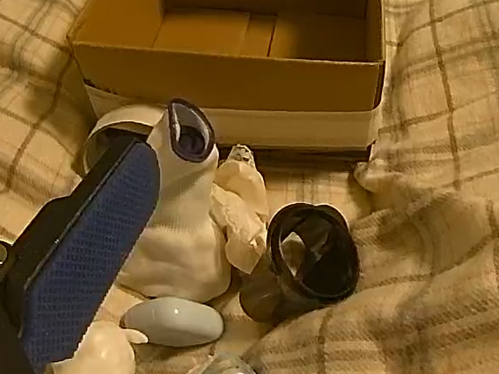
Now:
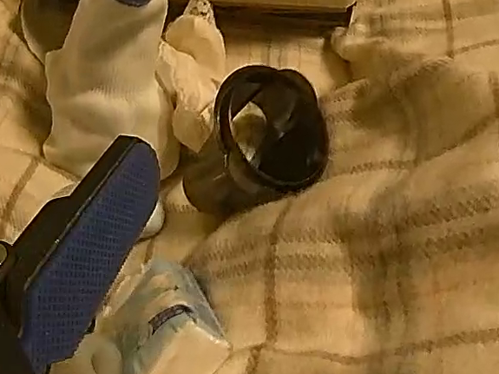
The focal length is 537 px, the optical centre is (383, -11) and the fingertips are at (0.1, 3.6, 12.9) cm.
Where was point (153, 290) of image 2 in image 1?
[218, 370]
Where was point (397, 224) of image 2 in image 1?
[418, 323]
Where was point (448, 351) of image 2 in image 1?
out of view
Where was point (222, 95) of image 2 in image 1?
[272, 229]
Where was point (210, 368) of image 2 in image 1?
out of view
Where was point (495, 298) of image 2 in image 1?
[495, 371]
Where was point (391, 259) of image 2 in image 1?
[415, 350]
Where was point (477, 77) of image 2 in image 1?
[477, 206]
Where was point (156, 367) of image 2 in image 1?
out of view
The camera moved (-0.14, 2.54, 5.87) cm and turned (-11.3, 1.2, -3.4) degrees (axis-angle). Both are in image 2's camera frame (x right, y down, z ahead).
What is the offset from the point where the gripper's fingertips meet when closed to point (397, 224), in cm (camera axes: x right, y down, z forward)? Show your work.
In image 1: (418, 323)
Lens distortion: too large to triangulate
Estimated depth ≈ 17.4 cm
Right of the camera ≈ 0.5 cm
Down from the camera ≈ 8.2 cm
From the fingertips = (right, down, depth) - fingertips = (0.5, 8.2, 17.4) - (0.1, 3.6, 12.9) = (0.4, 4.6, 4.5) cm
Between the fingers? no
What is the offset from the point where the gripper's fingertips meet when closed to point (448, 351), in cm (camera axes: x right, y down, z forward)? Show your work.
In image 1: out of view, so can't triangulate
Estimated depth ≈ 12.7 cm
Right of the camera ≈ 1.8 cm
Down from the camera ≈ 10.4 cm
From the fingertips = (right, down, depth) - fingertips = (1.8, 10.4, 12.7) - (0.1, 3.6, 12.9) = (1.7, 6.8, -0.2) cm
Between the fingers? no
